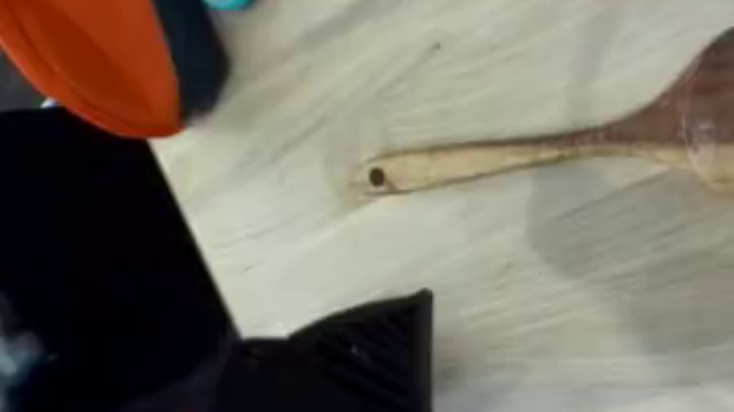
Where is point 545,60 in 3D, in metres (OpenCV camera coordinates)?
(0.077, -0.062, 0.318)

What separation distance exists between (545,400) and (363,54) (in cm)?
19.2

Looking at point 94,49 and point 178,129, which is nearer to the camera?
point 94,49

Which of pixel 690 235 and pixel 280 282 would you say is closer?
pixel 690 235

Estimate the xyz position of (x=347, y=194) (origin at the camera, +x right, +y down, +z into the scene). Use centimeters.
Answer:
(-1.0, -0.6, 39.7)

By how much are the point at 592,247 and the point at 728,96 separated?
87 millimetres

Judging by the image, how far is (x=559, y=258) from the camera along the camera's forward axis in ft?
1.087

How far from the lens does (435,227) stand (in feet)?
1.209

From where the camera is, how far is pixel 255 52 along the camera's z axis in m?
0.415

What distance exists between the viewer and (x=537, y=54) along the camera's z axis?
0.320m

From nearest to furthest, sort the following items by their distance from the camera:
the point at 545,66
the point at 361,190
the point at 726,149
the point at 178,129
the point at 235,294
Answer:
the point at 726,149 < the point at 545,66 < the point at 361,190 < the point at 178,129 < the point at 235,294

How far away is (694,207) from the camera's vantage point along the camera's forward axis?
292 mm

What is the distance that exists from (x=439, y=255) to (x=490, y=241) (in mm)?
30

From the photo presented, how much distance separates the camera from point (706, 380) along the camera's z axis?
301 millimetres

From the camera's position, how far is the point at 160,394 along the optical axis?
1.921 meters

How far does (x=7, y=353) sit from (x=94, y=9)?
1.083 metres

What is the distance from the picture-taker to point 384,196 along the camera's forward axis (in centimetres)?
38.4

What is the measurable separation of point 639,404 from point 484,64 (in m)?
0.169

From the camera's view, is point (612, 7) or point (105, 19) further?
point (105, 19)

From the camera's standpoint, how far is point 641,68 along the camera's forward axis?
294 mm

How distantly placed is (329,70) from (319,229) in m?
0.087

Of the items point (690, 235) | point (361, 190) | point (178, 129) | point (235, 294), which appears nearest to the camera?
point (690, 235)

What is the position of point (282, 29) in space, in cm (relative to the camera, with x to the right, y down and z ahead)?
(-4.3, -9.2, 40.1)
